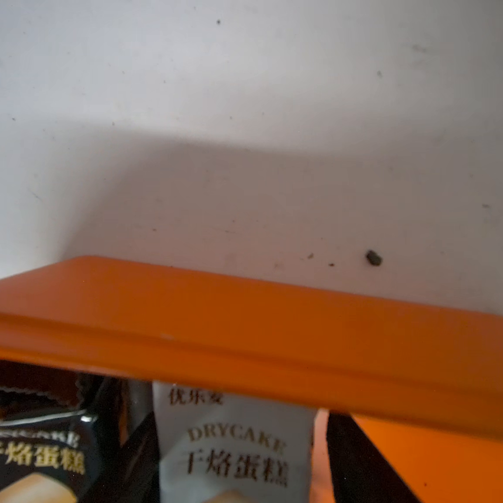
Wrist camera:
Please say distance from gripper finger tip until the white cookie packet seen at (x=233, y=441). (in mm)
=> 24 mm.
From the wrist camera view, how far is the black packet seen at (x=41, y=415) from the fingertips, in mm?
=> 59 mm.
